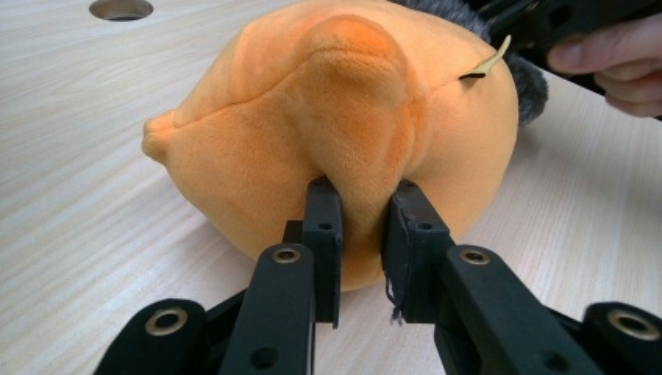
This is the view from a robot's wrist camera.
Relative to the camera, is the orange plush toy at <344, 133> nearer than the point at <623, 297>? yep
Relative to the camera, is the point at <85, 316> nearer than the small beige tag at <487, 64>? nope
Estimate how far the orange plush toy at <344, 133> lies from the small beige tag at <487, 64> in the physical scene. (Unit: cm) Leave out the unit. 5.0
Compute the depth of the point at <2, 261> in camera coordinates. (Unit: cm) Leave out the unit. 14.1
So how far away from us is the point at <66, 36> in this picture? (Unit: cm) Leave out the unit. 25.3
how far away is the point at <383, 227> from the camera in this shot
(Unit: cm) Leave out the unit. 9.5
